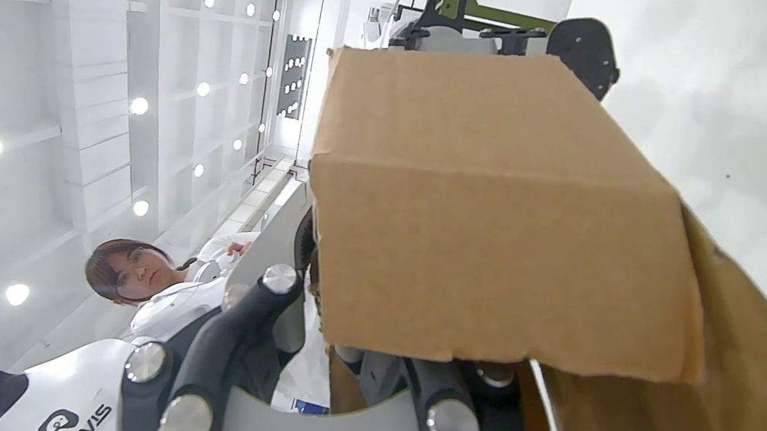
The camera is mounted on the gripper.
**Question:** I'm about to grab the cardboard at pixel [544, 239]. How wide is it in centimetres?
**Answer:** Around 6.9 centimetres.

